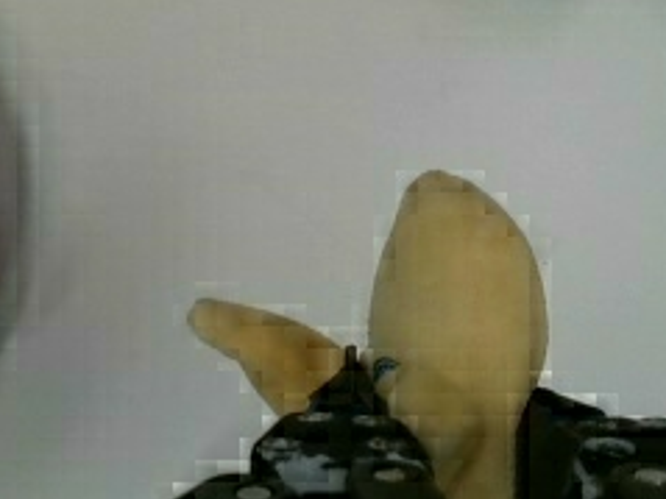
Prompt: How do point (x=335, y=436) and the banana at pixel (x=458, y=308) compare, which is closer to the camera?
A. point (x=335, y=436)
B. the banana at pixel (x=458, y=308)
Response: A. point (x=335, y=436)

Prompt: I'd like to know which is nearer the camera: point (x=252, y=494) or point (x=349, y=257).
A. point (x=252, y=494)
B. point (x=349, y=257)
Response: A. point (x=252, y=494)

Prompt: I wonder if point (x=533, y=455) is further away from the camera than point (x=391, y=494).
A. No
B. Yes
Response: B. Yes

Prompt: Depth of point (x=377, y=394) minus depth of point (x=358, y=450)?
A. 2.4 cm
B. 4.8 cm
Response: A. 2.4 cm

